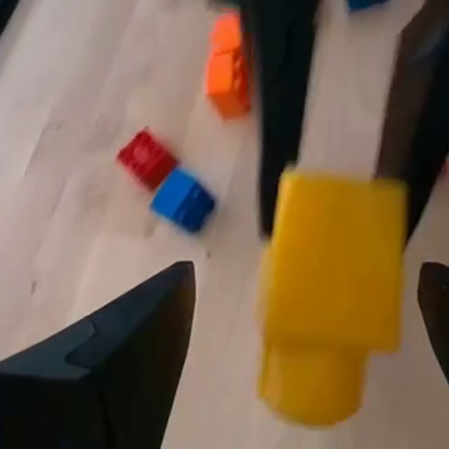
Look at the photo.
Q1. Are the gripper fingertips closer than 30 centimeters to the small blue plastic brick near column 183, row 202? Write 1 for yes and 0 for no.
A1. 1

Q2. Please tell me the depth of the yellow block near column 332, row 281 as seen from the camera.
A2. Around 9.3 centimeters.

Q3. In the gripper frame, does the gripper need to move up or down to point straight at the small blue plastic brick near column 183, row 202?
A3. For pointing at the small blue plastic brick near column 183, row 202, the required vertical shift in gripper coordinates is down.

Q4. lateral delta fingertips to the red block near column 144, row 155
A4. For the red block near column 144, row 155: 9.5 centimeters to the left.

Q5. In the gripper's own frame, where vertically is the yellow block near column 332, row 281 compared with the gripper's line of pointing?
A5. Should be 1.0 centimeters up.

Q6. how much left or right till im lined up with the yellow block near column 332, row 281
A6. For the yellow block near column 332, row 281: 0.4 centimeters to the right.

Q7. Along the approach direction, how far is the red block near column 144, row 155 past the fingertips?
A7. 20.2 centimeters along the approach axis.

